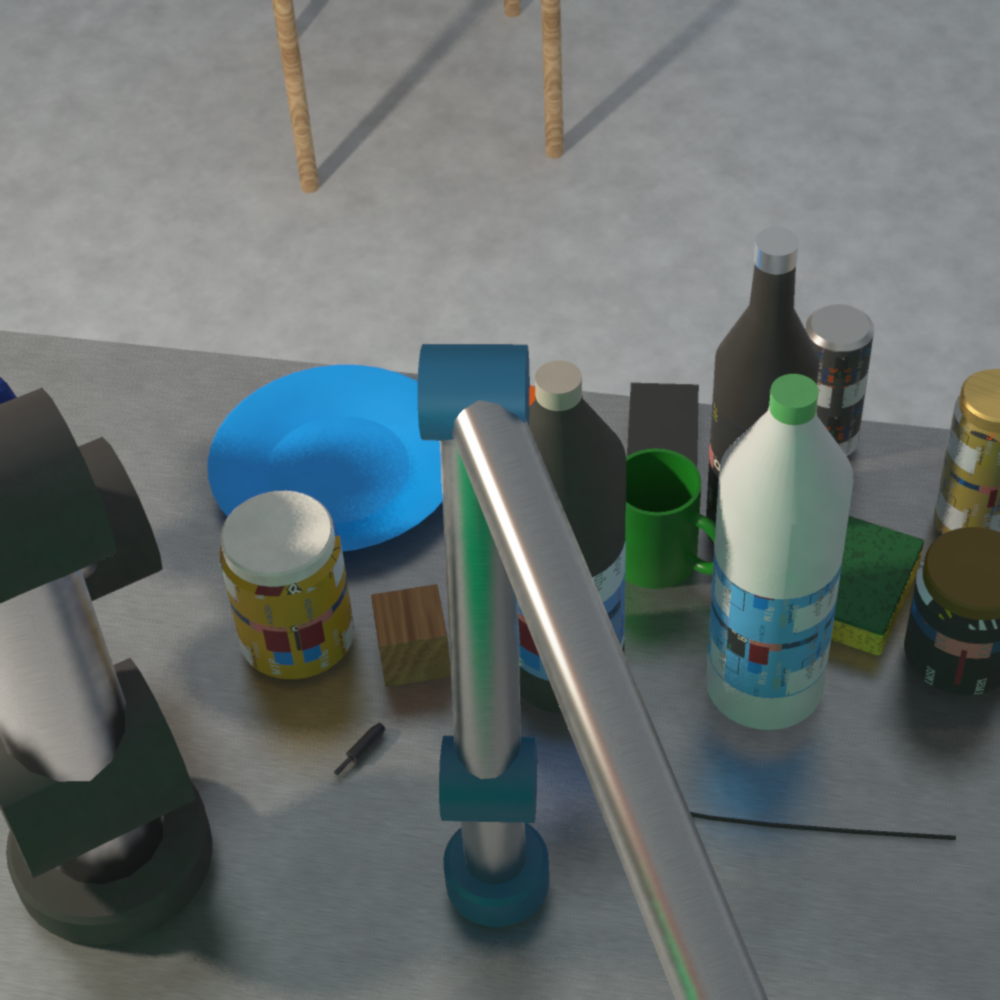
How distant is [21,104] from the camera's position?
3.117 meters

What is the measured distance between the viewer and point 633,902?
1.333m

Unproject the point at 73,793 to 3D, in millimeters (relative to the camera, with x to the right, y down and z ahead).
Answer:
(-272, 187, 1232)

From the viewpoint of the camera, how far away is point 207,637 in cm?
150.1

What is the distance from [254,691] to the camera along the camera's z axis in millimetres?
1465

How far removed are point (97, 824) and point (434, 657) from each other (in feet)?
0.995

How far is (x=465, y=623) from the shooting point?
1.161 metres

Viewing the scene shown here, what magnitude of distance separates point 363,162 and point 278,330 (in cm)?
38.4

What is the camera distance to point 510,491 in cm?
104.7

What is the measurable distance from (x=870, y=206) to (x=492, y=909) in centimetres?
180.4

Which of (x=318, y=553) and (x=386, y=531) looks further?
(x=386, y=531)

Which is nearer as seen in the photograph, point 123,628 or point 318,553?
point 318,553

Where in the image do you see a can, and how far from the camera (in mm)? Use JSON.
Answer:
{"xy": [841, 369], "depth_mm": 1510}

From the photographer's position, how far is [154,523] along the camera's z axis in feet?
5.187

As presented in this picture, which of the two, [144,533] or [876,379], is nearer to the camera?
[144,533]

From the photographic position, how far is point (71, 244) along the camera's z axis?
9.461ft

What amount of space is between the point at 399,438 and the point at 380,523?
0.331 feet

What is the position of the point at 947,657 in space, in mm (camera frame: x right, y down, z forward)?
(325, 114, 1402)

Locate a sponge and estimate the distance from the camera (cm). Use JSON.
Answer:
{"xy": [873, 583], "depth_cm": 146.8}
